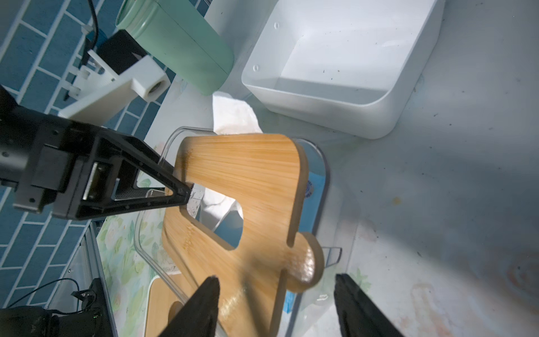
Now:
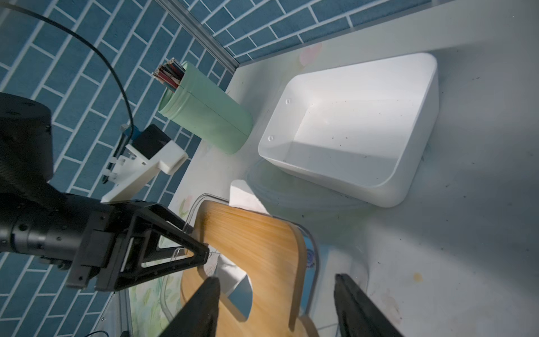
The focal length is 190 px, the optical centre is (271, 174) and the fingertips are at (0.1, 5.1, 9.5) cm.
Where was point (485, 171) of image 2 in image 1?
[473, 99]
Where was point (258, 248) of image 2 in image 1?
[250, 171]
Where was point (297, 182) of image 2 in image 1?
[283, 120]
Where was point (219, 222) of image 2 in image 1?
[202, 156]
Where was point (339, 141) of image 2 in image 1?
[331, 74]
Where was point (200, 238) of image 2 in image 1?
[181, 178]
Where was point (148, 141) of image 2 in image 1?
[117, 52]
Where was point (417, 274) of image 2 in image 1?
[396, 198]
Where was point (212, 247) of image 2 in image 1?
[194, 184]
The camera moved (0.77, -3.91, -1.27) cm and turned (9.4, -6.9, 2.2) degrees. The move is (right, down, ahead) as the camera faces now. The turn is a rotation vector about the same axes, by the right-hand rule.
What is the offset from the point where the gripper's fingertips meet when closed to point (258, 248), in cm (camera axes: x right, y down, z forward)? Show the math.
In image 1: (250, 171)
Lens distortion: small, but non-square pixels can throw off triangulation
Depth: about 14.1 cm
Right of the camera: about -1.0 cm
Down from the camera: about 5.2 cm
From the fingertips = (right, down, depth) - fingertips = (-1.0, 5.2, 14.1) - (0.1, 5.1, 9.5) = (-1.1, 0.1, 4.6) cm
Between the fingers? no
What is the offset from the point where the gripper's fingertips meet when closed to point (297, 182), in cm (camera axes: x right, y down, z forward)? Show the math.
In image 1: (283, 120)
Lens distortion: small, but non-square pixels can throw off triangulation
Depth: about 28.9 cm
Right of the camera = (x - centre x) * depth / focal length = (297 - 271) * 28.9 / 190 = 4.0 cm
Down from the camera = (y - centre y) * depth / focal length = (182 - 174) * 28.9 / 190 = 1.2 cm
From the fingertips = (right, down, depth) - fingertips = (4.0, 1.2, 28.9) - (0.1, 5.1, 9.5) = (3.9, -3.9, 19.4) cm
Between the fingers? no
